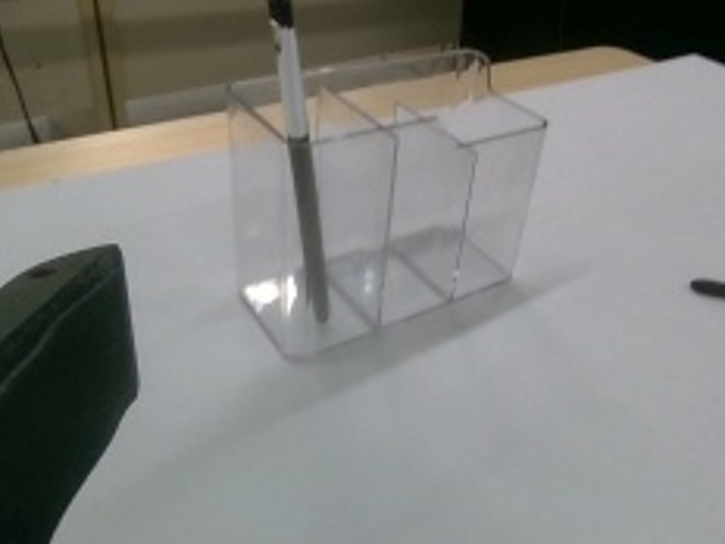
Can you tell whether the organizer is broader than 30 centimetres?
No.
Depth of the organizer from the viewer, in centimetres?
It's about 25.8 centimetres away.
Checking: how far is the pen at 317,254 from the organizer at 426,142, in centimetres?
About 5.9 centimetres apart.
